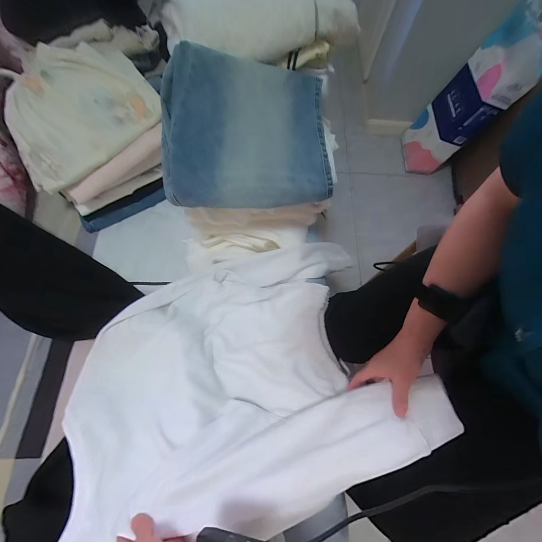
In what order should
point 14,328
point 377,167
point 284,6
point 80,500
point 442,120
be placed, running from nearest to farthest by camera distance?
1. point 284,6
2. point 80,500
3. point 14,328
4. point 442,120
5. point 377,167

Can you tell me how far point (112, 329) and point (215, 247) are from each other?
0.261 meters

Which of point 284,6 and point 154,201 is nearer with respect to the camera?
point 284,6

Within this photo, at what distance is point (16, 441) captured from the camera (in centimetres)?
48.2

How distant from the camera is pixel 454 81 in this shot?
0.984m

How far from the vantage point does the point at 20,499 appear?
43.1cm

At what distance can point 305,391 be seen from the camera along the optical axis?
493 millimetres

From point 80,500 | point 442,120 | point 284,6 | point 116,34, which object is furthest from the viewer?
point 442,120

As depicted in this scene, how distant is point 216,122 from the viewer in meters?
0.422

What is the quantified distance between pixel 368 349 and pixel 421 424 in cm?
17.1

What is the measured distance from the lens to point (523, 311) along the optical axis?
252 millimetres

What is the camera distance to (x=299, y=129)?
45.8 centimetres

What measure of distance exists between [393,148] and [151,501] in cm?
154.3

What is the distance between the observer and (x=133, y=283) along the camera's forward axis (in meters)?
0.596

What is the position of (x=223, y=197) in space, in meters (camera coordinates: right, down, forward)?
(-0.077, -0.120, 0.433)

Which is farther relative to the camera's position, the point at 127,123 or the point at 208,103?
the point at 127,123

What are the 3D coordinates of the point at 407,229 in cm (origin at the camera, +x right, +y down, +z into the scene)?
(56.6, -17.3, 110.2)

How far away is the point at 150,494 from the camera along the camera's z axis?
36.6 cm

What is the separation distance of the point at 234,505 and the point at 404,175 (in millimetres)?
1366

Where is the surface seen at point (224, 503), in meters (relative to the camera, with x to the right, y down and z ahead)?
(-0.062, 0.313, 0.359)

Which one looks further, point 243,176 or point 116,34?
point 116,34

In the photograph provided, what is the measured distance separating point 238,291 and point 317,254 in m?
0.188

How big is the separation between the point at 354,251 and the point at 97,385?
90.0 centimetres
